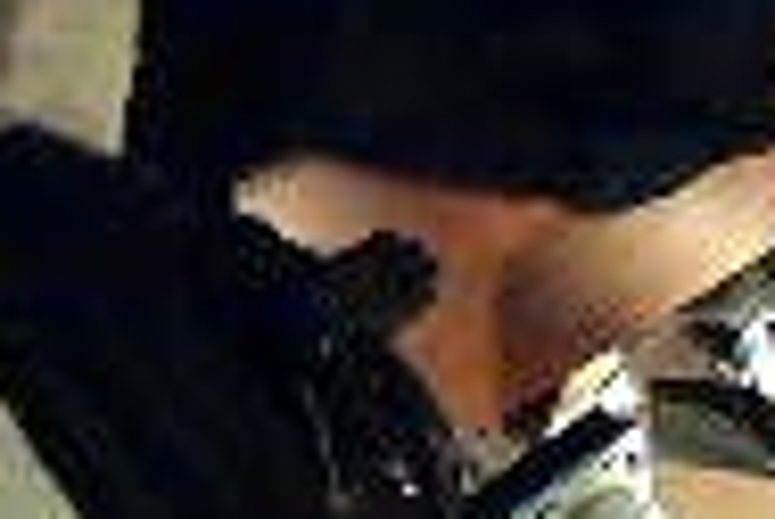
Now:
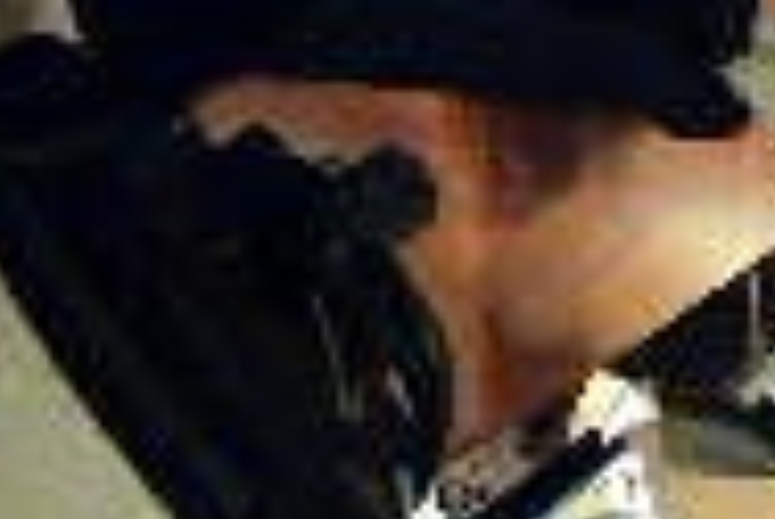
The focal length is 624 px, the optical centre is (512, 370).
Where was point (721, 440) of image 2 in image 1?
[713, 429]
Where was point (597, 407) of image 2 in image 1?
[602, 383]
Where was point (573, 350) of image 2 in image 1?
[593, 331]
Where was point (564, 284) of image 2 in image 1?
[589, 268]
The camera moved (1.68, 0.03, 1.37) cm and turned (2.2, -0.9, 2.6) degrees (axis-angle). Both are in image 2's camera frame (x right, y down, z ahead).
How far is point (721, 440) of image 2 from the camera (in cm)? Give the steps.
Match in image 1: (713, 429)
Lens distortion: small
Corrected for the turn = (713, 429) rotated by (-2.2, 0.9, -2.6) degrees = (728, 444)
Disparity in x = 728 - 721 = 7 px, too small to triangulate
Depth by eye ≈ 119.7 cm
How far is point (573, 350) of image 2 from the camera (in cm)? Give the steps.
Match in image 1: (593, 331)
Lens distortion: small
Corrected for the turn = (593, 331) rotated by (-2.2, 0.9, -2.6) degrees = (602, 351)
Disparity in x = 602 - 573 = 29 px
Pixels from centre = 602 - 512 = 90 px
Depth = (focal length * move right - pixels from centre * move ahead) / disparity = (624 * 1.68 - 90 * 1.37) / 29 = (1048.32 - 123.3) / 29 = 925.02 / 29 = 31.9 cm
